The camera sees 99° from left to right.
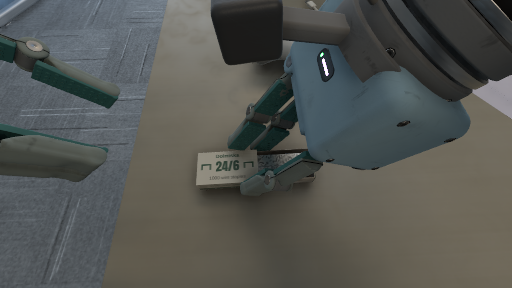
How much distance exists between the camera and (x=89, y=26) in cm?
150.4

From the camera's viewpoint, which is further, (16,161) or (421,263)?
(421,263)

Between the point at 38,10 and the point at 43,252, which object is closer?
the point at 43,252

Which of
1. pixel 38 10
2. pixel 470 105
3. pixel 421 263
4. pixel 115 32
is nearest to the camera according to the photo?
pixel 421 263

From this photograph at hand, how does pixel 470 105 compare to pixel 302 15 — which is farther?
pixel 470 105

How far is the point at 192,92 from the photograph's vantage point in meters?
0.289

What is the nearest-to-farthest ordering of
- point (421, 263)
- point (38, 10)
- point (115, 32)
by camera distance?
point (421, 263) < point (115, 32) < point (38, 10)

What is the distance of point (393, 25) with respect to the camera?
76mm

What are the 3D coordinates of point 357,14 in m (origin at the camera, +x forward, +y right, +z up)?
(0.084, 0.038, 0.049)

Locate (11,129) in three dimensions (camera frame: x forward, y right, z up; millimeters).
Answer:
(111, -122, 7)

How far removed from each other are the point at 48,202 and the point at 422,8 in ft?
4.407

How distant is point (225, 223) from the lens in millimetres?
215

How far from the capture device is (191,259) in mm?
201

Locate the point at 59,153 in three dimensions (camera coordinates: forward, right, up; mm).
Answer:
(122, -108, -5)

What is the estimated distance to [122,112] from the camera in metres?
1.182

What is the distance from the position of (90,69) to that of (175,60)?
1.373m

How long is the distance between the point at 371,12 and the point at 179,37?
0.323m

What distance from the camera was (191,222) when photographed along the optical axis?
216 mm

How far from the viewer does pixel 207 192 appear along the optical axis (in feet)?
0.752

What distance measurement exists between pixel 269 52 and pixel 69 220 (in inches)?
47.67

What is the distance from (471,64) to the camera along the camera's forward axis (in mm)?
71

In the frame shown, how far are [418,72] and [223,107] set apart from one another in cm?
22.4

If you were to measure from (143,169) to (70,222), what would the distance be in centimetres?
99.5
